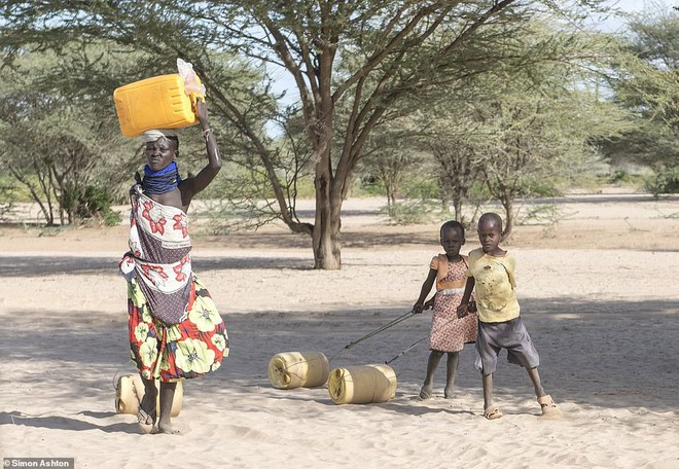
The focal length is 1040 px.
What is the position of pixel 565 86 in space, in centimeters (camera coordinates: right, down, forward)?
(424, -277, 1956)

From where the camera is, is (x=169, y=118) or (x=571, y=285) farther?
(x=571, y=285)

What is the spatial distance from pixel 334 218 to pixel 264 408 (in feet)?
38.7

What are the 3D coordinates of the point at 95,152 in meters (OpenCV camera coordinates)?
(-7.51, -2.51, 32.00)

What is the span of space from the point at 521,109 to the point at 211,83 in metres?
8.70

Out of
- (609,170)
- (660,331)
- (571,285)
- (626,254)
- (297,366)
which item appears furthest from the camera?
(609,170)

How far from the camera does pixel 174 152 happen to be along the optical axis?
19.4ft

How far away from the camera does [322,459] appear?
214 inches

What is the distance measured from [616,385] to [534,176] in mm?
17610

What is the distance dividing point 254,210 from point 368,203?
36424 mm

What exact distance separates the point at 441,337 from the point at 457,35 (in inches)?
470

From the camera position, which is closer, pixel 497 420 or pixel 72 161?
pixel 497 420

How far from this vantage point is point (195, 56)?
17453 mm

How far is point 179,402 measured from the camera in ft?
20.8

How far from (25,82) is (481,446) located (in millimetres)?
27138

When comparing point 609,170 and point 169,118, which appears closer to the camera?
point 169,118

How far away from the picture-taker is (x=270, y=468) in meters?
5.21

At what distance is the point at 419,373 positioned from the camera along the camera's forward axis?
327 inches

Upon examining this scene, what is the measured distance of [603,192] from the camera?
205 ft

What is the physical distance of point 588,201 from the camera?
49375 millimetres

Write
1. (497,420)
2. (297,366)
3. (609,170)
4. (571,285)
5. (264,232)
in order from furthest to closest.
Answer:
(609,170), (264,232), (571,285), (297,366), (497,420)

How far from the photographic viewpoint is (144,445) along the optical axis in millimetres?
5660

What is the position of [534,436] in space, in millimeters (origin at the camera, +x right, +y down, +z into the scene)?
(1109, 1150, 5922)
